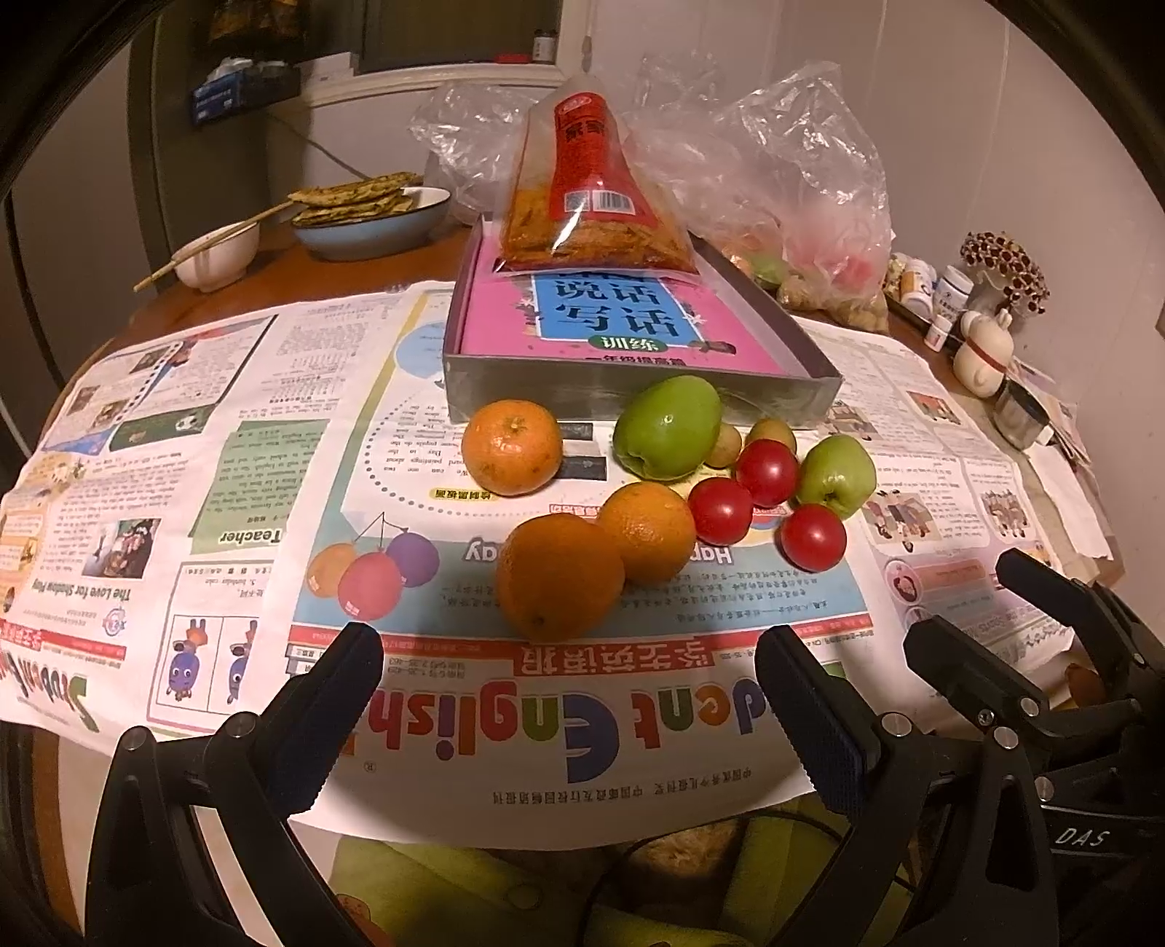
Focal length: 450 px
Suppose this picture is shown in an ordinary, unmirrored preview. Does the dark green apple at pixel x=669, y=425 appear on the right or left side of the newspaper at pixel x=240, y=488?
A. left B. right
B.
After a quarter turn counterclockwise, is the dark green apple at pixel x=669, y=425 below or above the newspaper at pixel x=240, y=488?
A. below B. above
B.
